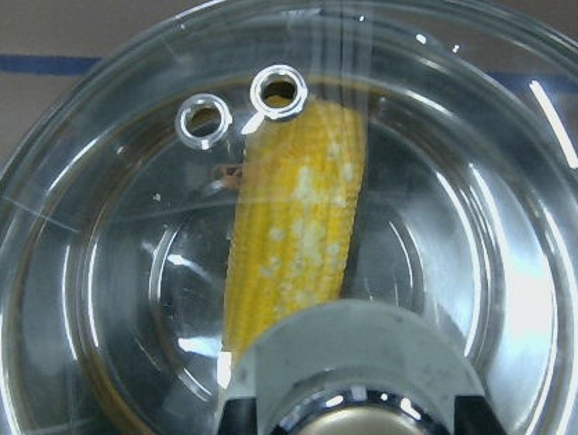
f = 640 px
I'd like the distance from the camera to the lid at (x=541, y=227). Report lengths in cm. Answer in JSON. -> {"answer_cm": 23.9}
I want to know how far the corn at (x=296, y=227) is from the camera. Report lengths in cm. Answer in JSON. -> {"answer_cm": 25.9}
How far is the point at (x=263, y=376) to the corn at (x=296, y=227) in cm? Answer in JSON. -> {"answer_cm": 10.5}
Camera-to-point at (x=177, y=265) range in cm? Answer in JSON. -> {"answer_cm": 28.1}
